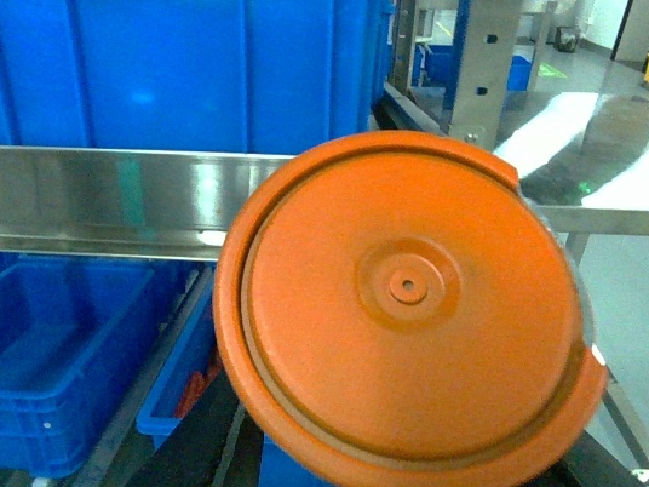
Need depth of the orange cap located at (406, 313) from the camera.

about 6.5 centimeters

What is the distance between the camera and the point at (228, 391)?

about 6.7 centimeters

How far into the scene is the point at (348, 447), counting from the camera?

about 6.3 centimeters

Order the point at (84, 305) and the point at (262, 234) by distance to the camera: which is closest?

the point at (262, 234)

Roughly how far is the point at (308, 257) from the orange cap located at (406, 313) in the actual scene?

about 1.5 centimeters

Could you estimate how far the point at (308, 257) is from the camera?

about 6.5 centimeters

